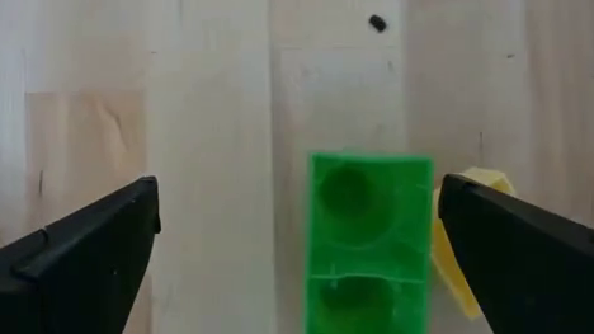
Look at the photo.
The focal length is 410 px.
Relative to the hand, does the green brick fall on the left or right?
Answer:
Confirmed: right.
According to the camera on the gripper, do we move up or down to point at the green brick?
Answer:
Down, in the camera frame.
